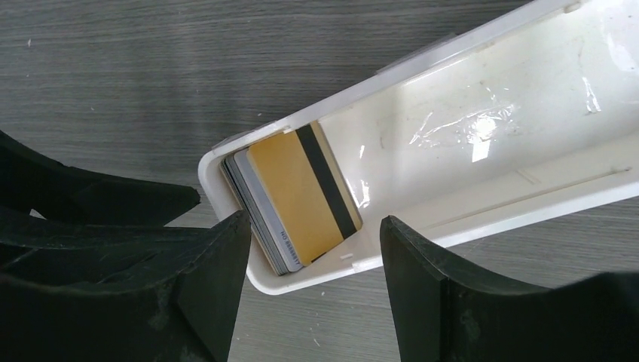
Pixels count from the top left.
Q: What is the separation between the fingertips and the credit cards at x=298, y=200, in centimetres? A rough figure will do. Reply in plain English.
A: The separation between the fingertips and the credit cards at x=298, y=200 measures 7 cm.
